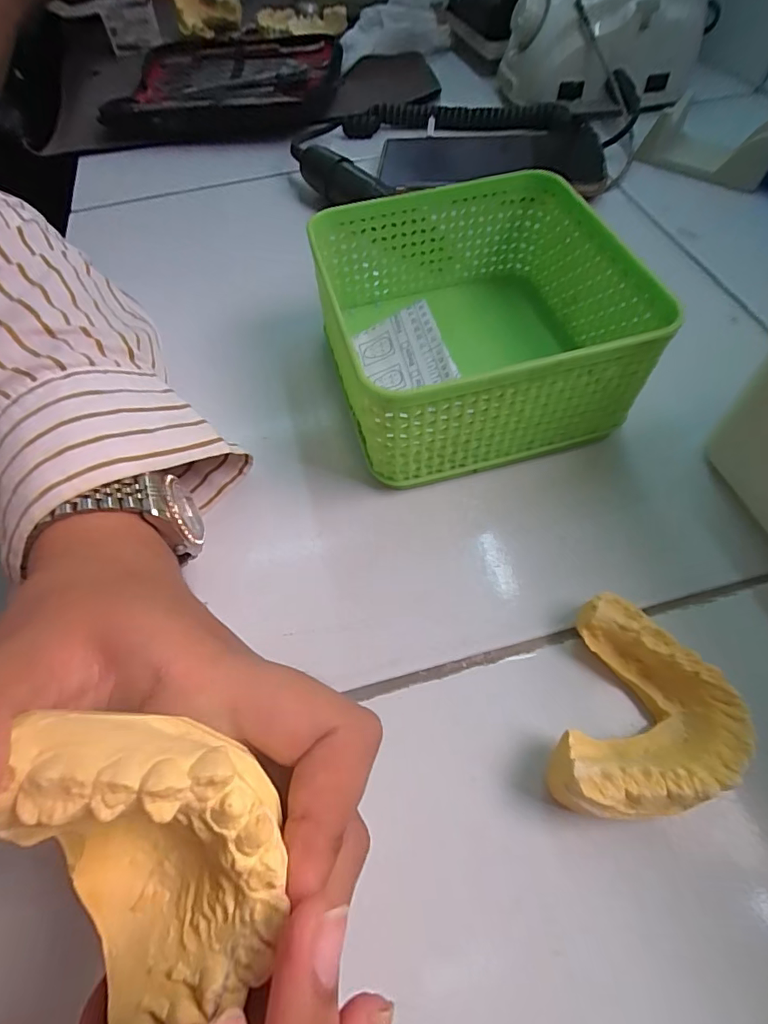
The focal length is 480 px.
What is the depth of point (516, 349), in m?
0.20
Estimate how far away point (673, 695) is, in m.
0.15
